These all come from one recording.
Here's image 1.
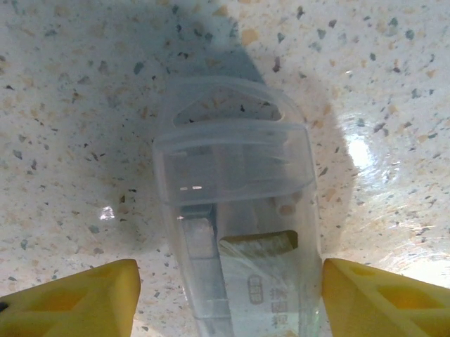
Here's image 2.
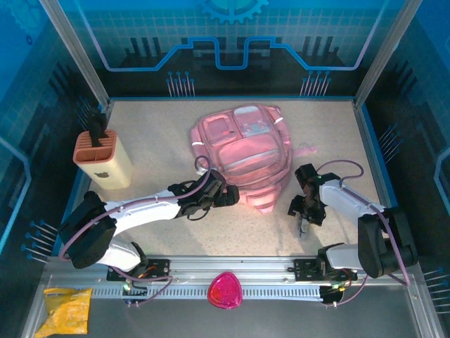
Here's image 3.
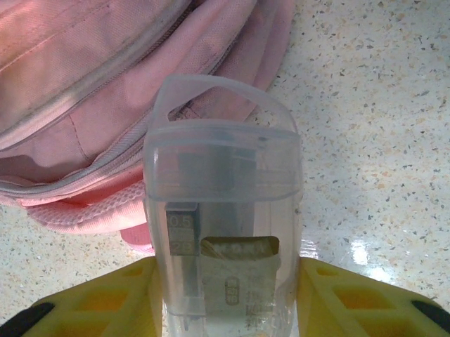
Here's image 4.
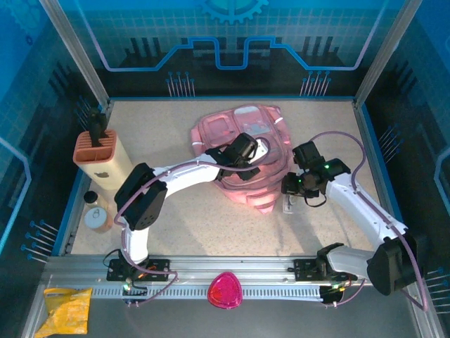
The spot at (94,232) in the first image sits 98 millimeters from the camera.
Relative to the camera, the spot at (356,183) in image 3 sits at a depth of 188 millimeters.
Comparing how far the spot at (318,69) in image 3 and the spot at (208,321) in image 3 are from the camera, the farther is the spot at (318,69) in image 3.
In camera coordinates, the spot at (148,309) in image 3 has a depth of 71 millimeters.
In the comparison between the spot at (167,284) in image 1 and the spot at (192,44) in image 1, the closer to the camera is the spot at (192,44) in image 1.
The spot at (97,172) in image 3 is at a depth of 140 millimeters.
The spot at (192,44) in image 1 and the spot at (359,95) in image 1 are 47 millimeters apart.
